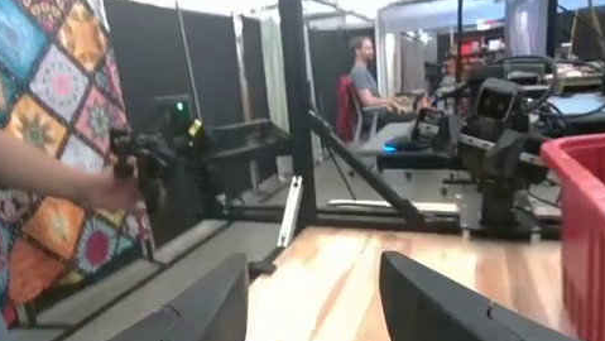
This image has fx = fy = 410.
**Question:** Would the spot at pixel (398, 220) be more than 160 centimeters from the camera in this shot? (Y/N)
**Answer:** N

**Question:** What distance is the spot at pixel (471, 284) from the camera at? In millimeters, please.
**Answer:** 583 millimeters

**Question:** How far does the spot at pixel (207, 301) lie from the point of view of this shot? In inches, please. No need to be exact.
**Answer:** 3 inches

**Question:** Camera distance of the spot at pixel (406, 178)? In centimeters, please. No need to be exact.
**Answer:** 111 centimeters

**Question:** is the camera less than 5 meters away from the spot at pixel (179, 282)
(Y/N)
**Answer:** Y

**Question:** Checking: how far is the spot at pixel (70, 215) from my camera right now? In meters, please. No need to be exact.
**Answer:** 2.10 meters

